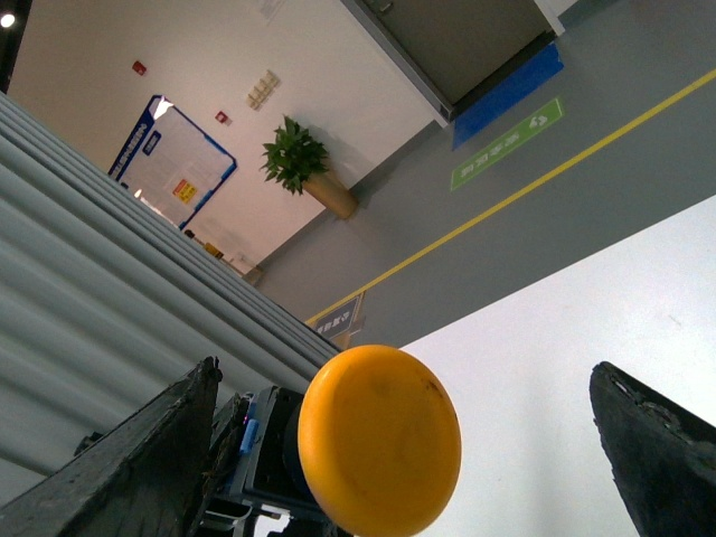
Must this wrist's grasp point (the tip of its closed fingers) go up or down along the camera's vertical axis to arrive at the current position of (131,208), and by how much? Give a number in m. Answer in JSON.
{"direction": "up", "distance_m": 0.295}

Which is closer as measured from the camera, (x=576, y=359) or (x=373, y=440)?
(x=373, y=440)

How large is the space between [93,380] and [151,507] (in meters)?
1.69

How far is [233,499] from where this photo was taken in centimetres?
11.8

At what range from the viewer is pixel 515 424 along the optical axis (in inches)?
17.28

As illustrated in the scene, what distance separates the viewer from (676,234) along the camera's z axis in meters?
0.44

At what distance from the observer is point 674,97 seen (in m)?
1.76

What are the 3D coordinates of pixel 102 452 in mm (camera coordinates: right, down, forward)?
(-41, 28, 70)

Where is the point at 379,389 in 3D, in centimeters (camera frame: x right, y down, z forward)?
(0.4, 2.3, 9.0)

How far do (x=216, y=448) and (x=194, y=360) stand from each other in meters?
1.77

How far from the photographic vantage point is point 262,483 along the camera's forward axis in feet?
0.35

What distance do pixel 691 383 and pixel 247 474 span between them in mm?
369

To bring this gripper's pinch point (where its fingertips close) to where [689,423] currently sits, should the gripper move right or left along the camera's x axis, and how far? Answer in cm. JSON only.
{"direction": "right", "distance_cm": 4.9}

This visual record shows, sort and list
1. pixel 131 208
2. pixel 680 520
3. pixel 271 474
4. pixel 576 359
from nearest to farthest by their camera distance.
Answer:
pixel 680 520 < pixel 271 474 < pixel 576 359 < pixel 131 208

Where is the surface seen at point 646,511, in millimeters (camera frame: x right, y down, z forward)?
(53, 44, 81)

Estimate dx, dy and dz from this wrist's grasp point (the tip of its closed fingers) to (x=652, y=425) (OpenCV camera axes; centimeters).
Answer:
(4.4, 0.4, -2.2)

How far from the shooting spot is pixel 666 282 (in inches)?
16.24

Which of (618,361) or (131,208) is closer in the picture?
(618,361)

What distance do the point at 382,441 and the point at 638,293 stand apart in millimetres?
434

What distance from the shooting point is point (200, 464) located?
0.09 m

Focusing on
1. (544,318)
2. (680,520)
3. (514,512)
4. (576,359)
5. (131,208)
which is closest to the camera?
(680,520)

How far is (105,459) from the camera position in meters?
0.07

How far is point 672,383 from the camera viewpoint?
1.155 ft

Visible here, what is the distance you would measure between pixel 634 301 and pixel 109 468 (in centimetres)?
46.9

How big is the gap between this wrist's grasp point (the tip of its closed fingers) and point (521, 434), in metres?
0.38

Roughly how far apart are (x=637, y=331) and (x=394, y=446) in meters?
0.40

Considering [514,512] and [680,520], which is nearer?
[680,520]
